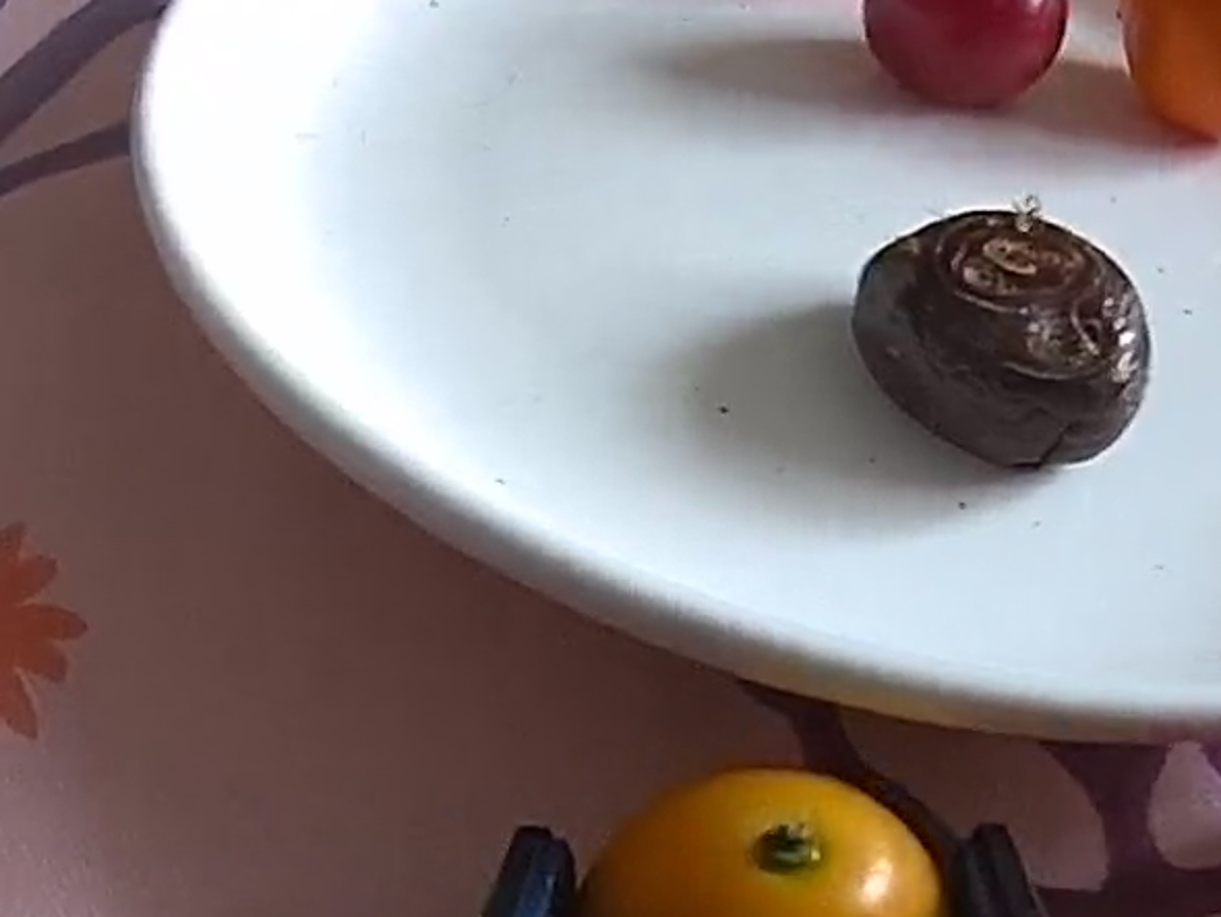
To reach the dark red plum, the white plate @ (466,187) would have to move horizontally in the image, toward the right.
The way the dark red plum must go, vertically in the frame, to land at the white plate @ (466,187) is down.
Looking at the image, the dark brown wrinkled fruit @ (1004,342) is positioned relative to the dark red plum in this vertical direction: down.
